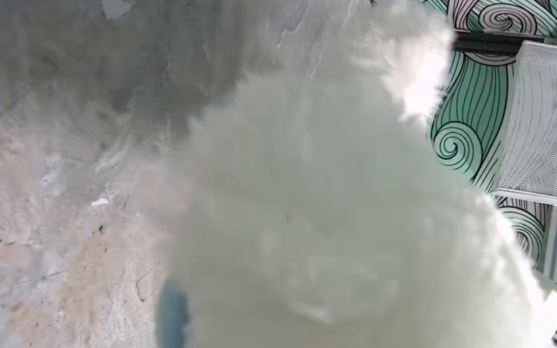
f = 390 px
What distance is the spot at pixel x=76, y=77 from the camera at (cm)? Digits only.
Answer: 25.5
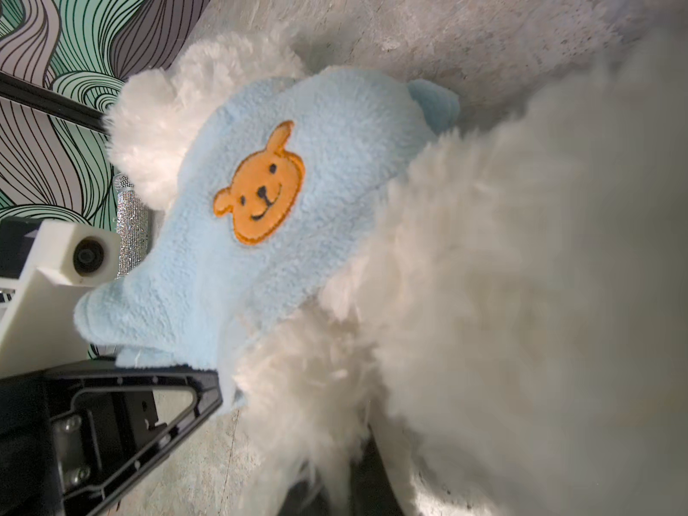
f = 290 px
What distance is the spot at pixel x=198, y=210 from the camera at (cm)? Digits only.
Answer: 11.7
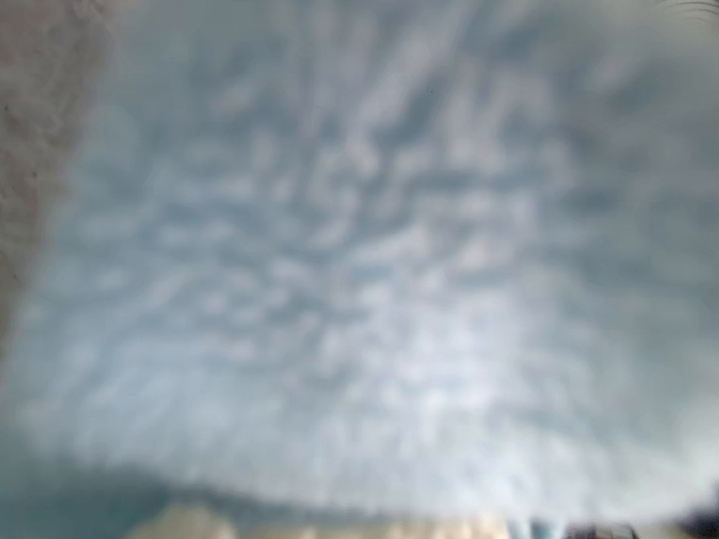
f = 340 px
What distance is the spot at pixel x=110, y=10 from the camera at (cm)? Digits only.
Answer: 13.4
